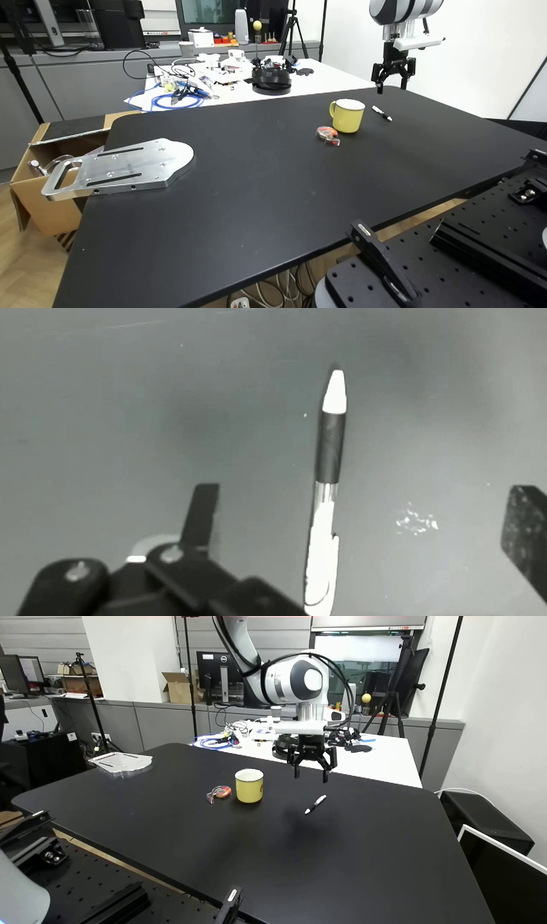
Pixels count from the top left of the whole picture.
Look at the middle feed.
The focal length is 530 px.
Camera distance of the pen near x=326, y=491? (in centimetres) 26.8 cm.
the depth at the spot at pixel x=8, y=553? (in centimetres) 30.4 cm.
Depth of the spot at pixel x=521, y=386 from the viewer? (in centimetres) 24.4 cm.
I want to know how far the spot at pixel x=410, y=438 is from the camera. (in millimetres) 257 mm.
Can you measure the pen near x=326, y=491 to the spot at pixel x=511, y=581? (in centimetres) 10.2 cm.
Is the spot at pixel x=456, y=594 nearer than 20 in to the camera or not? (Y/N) Y.
